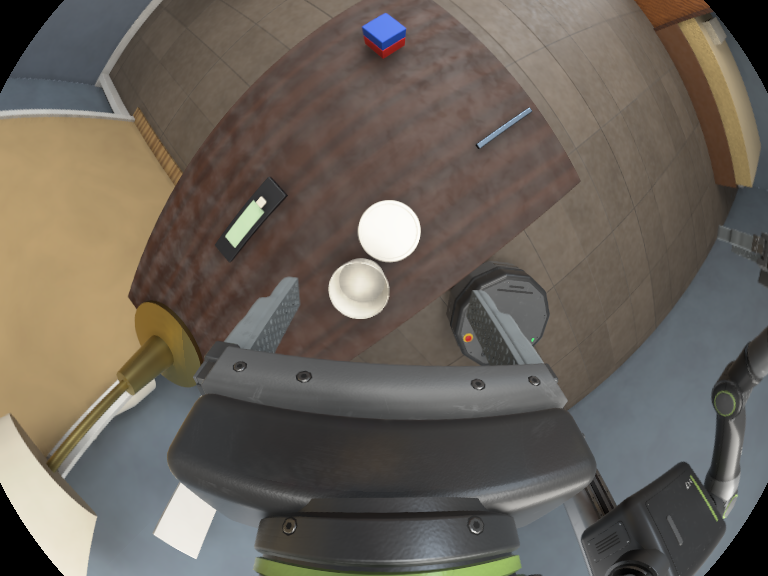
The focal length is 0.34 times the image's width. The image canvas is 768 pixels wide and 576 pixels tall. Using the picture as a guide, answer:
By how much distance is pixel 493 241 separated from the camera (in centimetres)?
43.2

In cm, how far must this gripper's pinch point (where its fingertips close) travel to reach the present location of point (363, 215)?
28.3

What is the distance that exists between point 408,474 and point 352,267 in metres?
0.422

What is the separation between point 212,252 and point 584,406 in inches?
105.10

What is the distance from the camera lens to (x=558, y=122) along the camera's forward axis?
3.297 ft

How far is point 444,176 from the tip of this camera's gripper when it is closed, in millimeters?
317

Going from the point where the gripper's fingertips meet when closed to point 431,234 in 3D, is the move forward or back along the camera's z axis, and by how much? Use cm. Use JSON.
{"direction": "forward", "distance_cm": 26.8}

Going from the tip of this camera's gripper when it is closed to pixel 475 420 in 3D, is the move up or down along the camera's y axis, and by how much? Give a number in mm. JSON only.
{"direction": "down", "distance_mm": 28}

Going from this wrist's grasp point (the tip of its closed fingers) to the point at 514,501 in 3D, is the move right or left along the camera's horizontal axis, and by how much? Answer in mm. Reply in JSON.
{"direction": "right", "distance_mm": 27}

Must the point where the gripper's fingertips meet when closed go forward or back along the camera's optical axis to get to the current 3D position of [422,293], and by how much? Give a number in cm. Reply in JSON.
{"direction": "forward", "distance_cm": 30.7}

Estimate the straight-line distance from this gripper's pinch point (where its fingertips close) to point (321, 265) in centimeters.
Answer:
31.7

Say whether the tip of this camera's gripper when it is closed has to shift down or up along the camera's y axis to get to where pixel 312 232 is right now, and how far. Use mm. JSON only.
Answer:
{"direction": "up", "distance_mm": 103}

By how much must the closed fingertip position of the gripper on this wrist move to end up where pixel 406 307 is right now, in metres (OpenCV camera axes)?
(0.041, 0.030, 0.317)

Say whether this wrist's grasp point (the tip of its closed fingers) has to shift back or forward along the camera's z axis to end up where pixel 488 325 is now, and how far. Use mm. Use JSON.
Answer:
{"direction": "back", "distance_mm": 32}

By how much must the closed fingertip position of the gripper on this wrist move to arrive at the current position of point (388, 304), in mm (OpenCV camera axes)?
(8, 24, 316)

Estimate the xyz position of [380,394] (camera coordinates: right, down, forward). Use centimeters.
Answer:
(-0.1, 2.8, 6.5)

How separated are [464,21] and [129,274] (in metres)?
2.001

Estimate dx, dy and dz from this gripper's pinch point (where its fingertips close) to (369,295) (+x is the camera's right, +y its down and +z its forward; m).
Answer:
(-0.027, 0.008, 0.308)

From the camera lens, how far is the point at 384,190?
0.408 meters

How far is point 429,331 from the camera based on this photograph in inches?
57.64
